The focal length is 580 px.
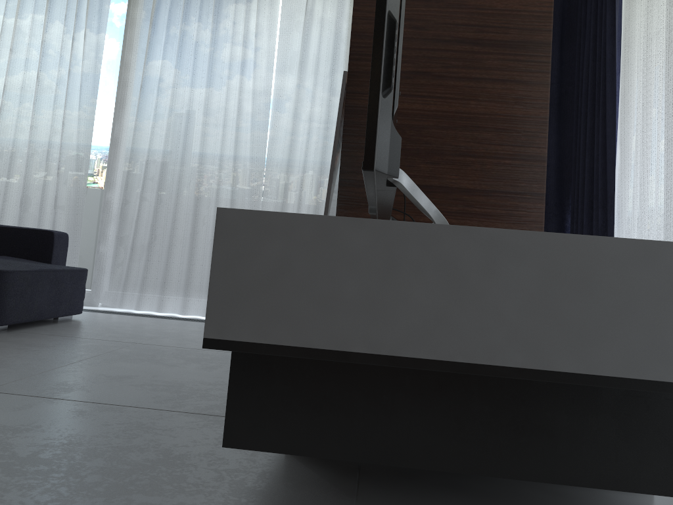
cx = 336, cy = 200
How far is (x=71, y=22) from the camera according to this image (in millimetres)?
4339

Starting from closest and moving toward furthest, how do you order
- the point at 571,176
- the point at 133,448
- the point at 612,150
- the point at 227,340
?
1. the point at 227,340
2. the point at 133,448
3. the point at 612,150
4. the point at 571,176

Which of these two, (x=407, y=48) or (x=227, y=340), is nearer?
(x=227, y=340)

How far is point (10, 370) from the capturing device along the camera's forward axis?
1923mm

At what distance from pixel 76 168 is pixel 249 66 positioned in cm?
145

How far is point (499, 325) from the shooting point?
0.80 meters

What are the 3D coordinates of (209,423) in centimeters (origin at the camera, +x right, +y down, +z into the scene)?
(-33, 58, 151)

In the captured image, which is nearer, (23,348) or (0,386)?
(0,386)

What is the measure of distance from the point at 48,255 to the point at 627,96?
3.44 meters

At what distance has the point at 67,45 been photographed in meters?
4.31

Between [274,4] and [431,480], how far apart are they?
11.8ft

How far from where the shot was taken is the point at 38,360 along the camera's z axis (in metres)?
2.13

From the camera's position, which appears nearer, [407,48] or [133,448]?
[133,448]

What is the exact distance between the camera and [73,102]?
4.26 metres

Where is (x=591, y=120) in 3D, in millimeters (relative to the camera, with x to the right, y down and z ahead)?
(1541, -487, 3504)

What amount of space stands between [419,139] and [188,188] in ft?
7.48

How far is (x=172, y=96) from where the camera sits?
410cm

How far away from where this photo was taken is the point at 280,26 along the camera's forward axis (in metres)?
4.15

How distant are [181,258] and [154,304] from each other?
1.19 feet

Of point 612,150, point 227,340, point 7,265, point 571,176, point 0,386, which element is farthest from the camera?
point 571,176

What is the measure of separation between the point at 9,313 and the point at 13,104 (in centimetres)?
222

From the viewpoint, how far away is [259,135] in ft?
13.4

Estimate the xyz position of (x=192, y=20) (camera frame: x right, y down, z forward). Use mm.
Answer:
(-1047, -1306, 4215)
